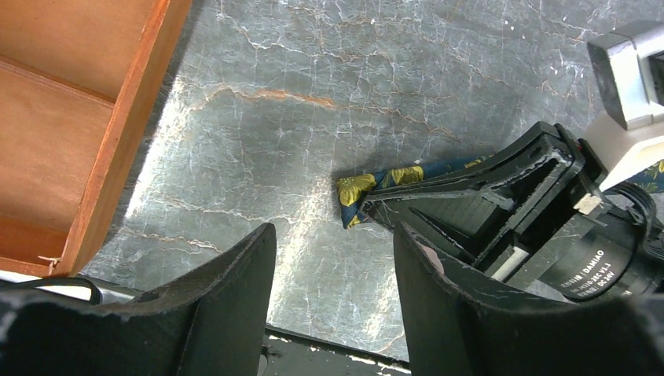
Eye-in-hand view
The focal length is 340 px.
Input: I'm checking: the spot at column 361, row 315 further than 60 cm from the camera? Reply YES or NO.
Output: NO
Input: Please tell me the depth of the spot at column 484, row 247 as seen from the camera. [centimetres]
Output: Around 19.5 cm.
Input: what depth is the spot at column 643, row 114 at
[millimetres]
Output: 143 mm from the camera.
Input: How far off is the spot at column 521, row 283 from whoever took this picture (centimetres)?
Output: It's 18.1 cm away.
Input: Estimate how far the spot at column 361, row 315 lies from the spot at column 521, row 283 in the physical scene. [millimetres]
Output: About 135 mm.
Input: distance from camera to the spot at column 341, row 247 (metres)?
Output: About 0.260 m.
